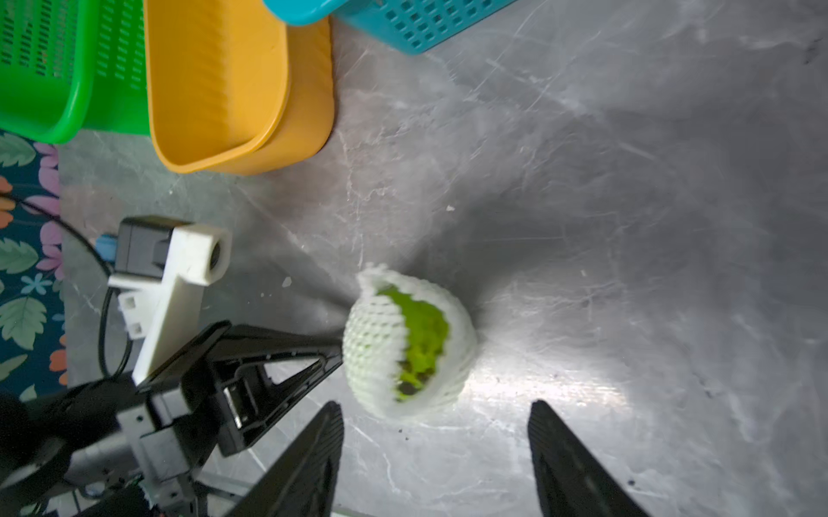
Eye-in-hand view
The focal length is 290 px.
Forward gap along the tool axis between gripper tips and the blue basket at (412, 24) in millimetres? Answer in a sentence.
The along-axis distance from the fingertips to the blue basket works out to 167 mm.
How far to go forward till I'm level with the yellow tub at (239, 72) in millimetres? Answer in a sentence.
Counting only the direction the gripper points, the yellow tub is ahead of the jaw tips by 288 mm.
how far to strafe and how far to raise or lower to aim at the blue basket
Report lengths in millimetres. Answer in a sentence.
The in-plane displacement between the gripper axis and the blue basket amounts to 11 mm left and 127 mm up.
